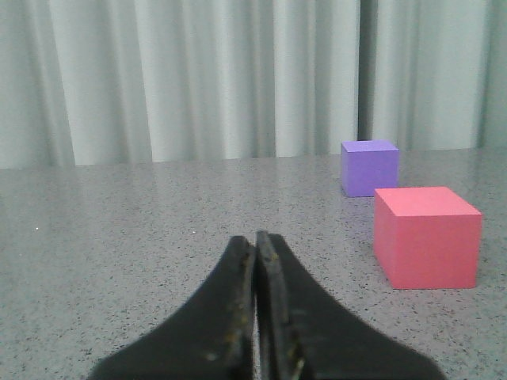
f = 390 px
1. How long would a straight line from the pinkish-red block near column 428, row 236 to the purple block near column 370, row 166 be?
roughly 0.201 meters
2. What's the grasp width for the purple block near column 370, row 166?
roughly 0.068 meters
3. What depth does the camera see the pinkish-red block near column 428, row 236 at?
roughly 0.284 meters
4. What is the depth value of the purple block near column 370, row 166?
roughly 0.478 meters
